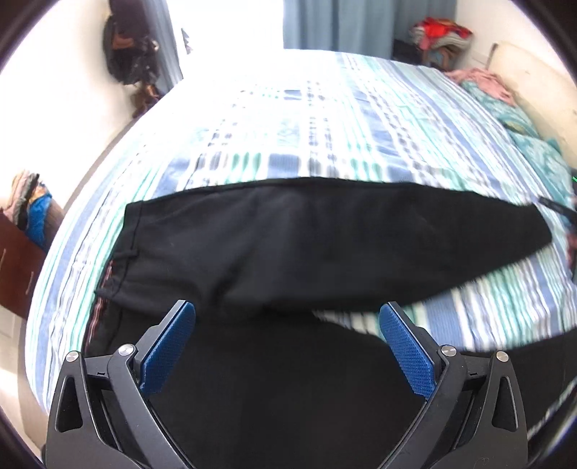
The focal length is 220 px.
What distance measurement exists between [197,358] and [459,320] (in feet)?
0.97

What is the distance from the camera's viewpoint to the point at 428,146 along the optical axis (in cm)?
40.9

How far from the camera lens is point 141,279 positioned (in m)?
0.22

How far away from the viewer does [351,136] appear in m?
0.41

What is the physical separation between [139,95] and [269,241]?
2.40 metres

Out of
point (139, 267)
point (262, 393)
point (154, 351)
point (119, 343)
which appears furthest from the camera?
point (139, 267)

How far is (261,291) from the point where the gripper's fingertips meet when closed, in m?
0.08

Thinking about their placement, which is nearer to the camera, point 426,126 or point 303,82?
point 426,126

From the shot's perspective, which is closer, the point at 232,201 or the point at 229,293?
the point at 229,293

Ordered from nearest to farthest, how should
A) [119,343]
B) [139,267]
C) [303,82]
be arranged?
[119,343]
[139,267]
[303,82]

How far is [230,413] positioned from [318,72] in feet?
3.25

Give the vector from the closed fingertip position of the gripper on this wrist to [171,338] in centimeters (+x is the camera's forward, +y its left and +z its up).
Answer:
(-5.1, 4.9, -0.8)

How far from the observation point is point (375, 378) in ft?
0.53

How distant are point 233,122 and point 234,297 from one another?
409 millimetres

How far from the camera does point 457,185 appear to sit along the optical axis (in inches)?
13.27

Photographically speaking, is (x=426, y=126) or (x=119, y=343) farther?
(x=426, y=126)

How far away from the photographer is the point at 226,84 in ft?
2.04

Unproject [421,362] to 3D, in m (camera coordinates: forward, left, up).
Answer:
(0.062, -0.051, -0.046)

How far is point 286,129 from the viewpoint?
0.42 metres

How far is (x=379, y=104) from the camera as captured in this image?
522 mm

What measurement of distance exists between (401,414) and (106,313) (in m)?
0.35

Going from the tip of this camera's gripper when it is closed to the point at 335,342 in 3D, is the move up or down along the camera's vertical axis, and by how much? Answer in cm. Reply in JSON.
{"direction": "down", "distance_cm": 5.8}

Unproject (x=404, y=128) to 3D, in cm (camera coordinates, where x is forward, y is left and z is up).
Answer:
(44.8, -29.6, 27.6)

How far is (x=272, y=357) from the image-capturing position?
174 mm

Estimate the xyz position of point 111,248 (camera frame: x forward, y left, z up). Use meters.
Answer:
(0.274, 0.278, -0.016)

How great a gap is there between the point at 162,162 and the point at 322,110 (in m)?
0.39

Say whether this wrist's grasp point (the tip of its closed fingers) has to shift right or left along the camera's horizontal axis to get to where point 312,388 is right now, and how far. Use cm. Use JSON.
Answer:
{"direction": "right", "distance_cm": 2.3}
